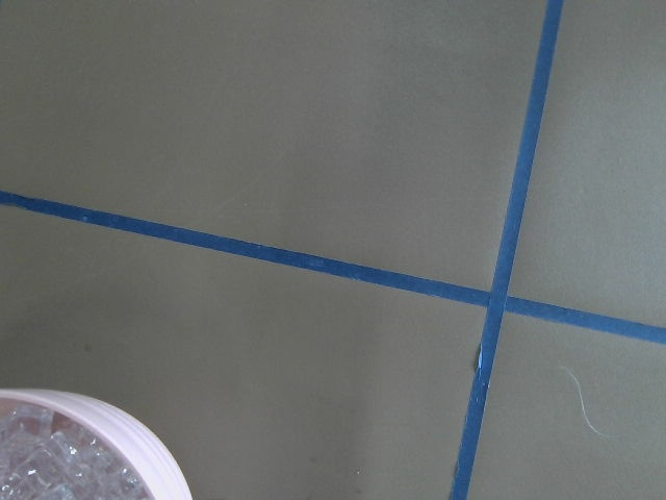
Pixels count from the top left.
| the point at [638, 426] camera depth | 0.301 m |
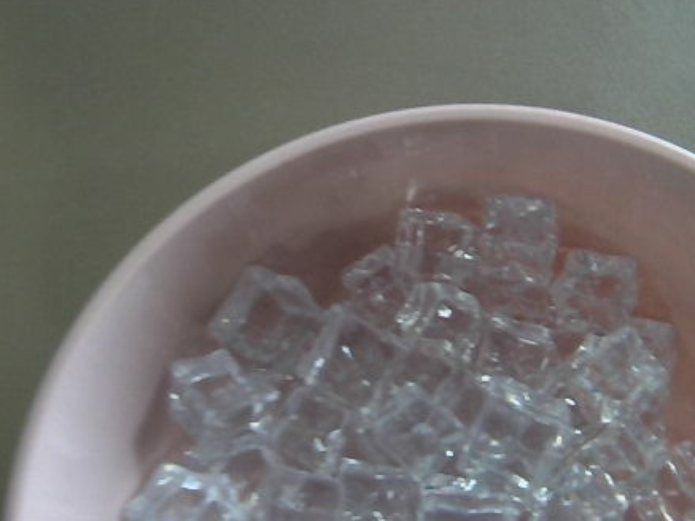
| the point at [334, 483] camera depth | 0.210 m |
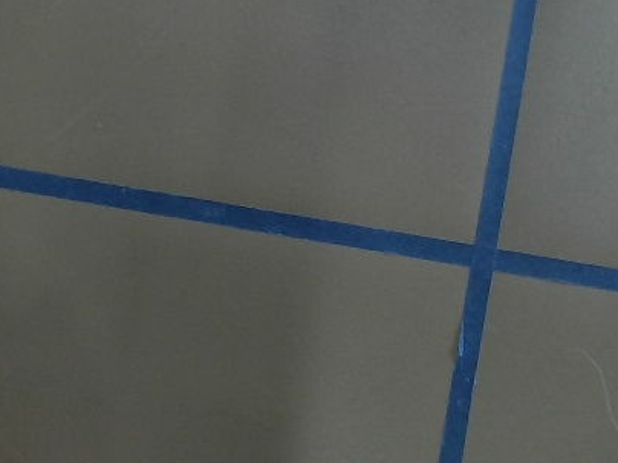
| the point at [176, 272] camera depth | 0.318 m |
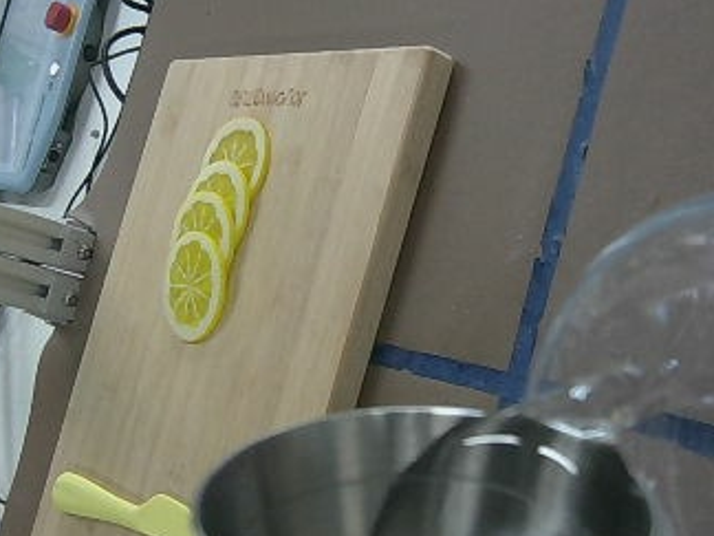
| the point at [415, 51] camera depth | 0.478 m |
